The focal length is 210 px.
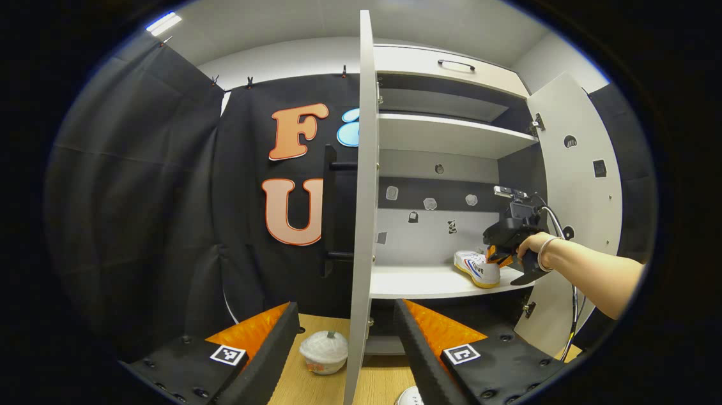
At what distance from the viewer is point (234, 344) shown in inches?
2.54

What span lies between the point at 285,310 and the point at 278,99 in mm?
1002

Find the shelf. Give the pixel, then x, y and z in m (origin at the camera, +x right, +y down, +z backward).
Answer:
(417, 282), at (0.142, 0.222, -0.453)

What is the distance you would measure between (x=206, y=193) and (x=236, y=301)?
22.09 inches

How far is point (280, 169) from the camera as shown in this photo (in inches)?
31.42

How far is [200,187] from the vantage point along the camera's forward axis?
2.165ft

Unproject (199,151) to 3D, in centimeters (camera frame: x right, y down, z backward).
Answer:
(-69.1, -26.3, -65.7)

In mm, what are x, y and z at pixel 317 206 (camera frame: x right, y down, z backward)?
(-172, 17, -792)

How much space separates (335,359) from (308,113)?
1.015 metres

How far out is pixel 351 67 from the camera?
0.854 m

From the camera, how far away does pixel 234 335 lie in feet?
0.239

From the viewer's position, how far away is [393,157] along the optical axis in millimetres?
666

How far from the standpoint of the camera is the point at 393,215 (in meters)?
0.651

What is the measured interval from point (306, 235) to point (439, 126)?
2.130 feet

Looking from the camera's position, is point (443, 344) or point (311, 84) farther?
point (311, 84)

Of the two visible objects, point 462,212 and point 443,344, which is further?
point 462,212

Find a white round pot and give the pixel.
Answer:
(323, 352)

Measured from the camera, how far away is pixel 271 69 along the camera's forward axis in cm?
82.9

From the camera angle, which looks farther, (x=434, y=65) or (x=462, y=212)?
(x=462, y=212)
